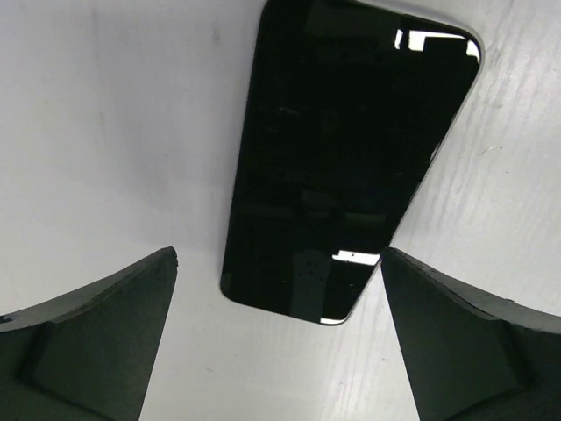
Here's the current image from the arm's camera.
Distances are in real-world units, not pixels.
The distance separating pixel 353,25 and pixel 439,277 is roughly 8.2 cm.
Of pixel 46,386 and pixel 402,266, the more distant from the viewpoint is pixel 402,266.
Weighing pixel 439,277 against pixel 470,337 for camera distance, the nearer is pixel 470,337.
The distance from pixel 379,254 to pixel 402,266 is 3.1 cm.
